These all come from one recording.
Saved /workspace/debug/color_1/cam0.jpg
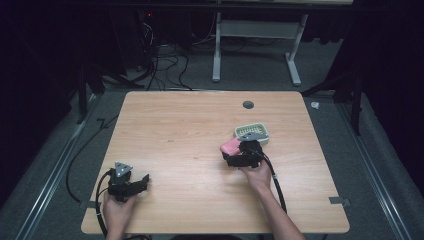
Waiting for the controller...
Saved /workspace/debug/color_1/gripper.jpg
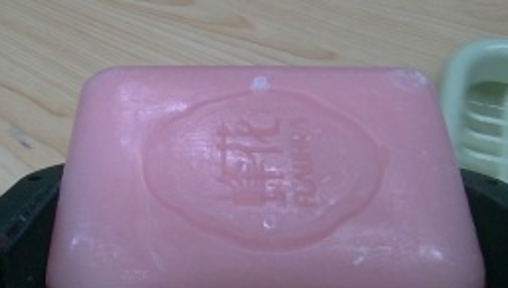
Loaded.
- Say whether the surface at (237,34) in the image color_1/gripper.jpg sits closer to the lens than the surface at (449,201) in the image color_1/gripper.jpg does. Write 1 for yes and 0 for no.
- 0
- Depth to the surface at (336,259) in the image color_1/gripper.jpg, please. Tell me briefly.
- Roughly 2.7 inches from the viewpoint.
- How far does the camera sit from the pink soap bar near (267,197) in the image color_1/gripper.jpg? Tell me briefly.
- Roughly 2.9 inches from the viewpoint.
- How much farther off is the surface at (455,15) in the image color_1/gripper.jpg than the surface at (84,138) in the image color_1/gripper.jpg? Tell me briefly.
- The surface at (455,15) in the image color_1/gripper.jpg is 5.6 inches farther back.
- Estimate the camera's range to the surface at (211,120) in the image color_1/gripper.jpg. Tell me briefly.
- Maybe 3.2 inches.
